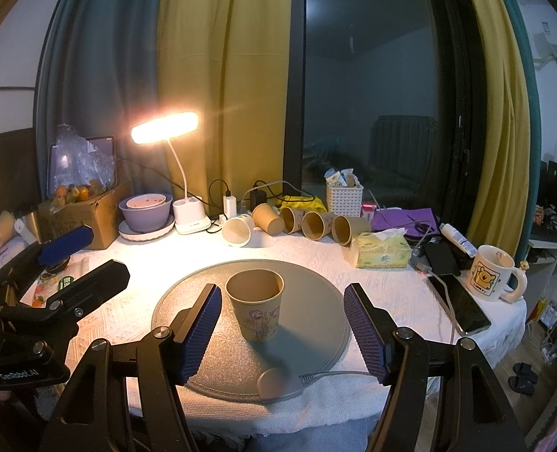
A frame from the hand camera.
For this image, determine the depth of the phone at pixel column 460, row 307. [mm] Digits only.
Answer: 297
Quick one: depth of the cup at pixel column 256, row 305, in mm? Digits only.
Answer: 250
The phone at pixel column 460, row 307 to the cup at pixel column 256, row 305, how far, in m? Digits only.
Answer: 0.354
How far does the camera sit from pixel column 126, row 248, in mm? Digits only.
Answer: 500
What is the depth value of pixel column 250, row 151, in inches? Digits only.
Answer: 25.0
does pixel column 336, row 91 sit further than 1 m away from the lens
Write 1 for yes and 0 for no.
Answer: 0
